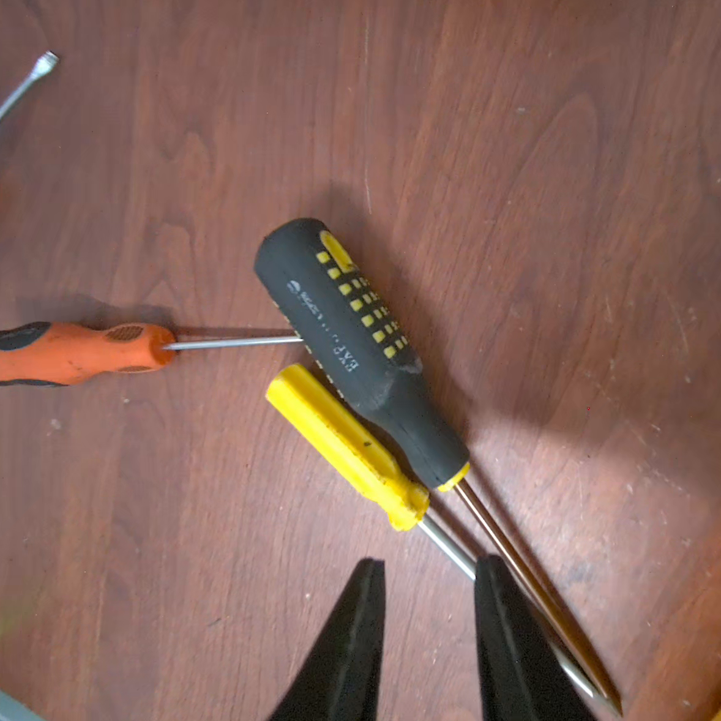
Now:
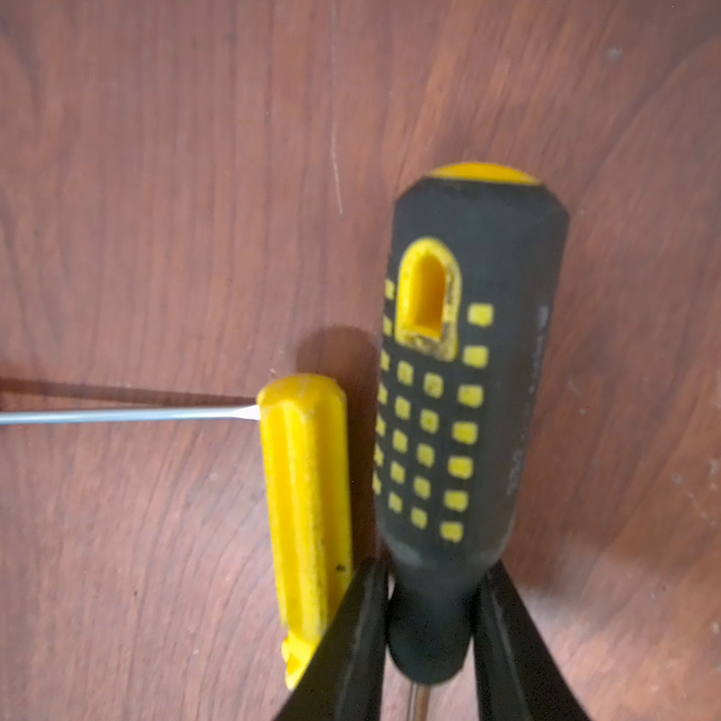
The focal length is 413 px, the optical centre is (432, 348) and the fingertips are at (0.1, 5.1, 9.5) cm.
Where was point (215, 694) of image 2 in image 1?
[292, 541]
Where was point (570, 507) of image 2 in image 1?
[518, 396]
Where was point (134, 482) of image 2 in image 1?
[250, 388]
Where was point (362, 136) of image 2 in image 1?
[381, 169]
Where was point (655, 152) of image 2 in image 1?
[550, 163]
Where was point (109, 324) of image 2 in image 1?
[241, 288]
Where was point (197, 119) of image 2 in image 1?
[293, 167]
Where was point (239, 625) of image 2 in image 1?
[308, 489]
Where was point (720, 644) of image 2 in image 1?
[634, 502]
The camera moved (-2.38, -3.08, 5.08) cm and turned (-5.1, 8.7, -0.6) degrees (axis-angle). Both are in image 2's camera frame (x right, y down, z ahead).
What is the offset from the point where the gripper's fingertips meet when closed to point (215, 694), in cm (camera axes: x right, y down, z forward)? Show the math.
Match in image 1: (292, 541)
Lens distortion: small
Without the rotation = (292, 541) rotated by (5.1, -8.7, 0.6) degrees = (223, 507)
Parallax in y = 507 − 694 = -187 px
Pixels from centre = 507 − 348 = 159 px
Depth = (focal length × move down − pixels from centre × move ahead) ÷ parallax = (413 × (-3.08) − 159 × 5.08) ÷ (-187) = (-1272.04 − 807.72) ÷ (-187) = -2079.76 ÷ (-187) = 11.1 cm
Right of the camera ≈ -5.8 cm
Down from the camera ≈ 8.7 cm
Offset = (right, down, depth) − fingertips = (-5.8, 8.7, 11.1) − (0.1, 5.1, 9.5) = (-5.9, 3.6, 1.6) cm
Between the fingers? no
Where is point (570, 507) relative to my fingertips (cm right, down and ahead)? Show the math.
Match in image 1: (518, 396)
Lens distortion: small
Without the rotation = (518, 396) rotated by (5.1, -8.7, 0.6) degrees = (453, 359)
Parallax in y = 359 − 507 = -148 px
Pixels from centre = 359 − 348 = 11 px
Depth = (focal length × move down − pixels from centre × move ahead) ÷ parallax = (413 × (-3.08) − 11 × 5.08) ÷ (-148) = (-1272.04 − 55.88) ÷ (-148) = -1327.92 ÷ (-148) = 9.0 cm
Right of the camera ≈ 3.0 cm
Down from the camera ≈ 3.2 cm
Offset = (right, down, depth) − fingertips = (3.0, 3.2, 9.0) − (0.1, 5.1, 9.5) = (2.9, -1.9, -0.5) cm
Between the fingers? no
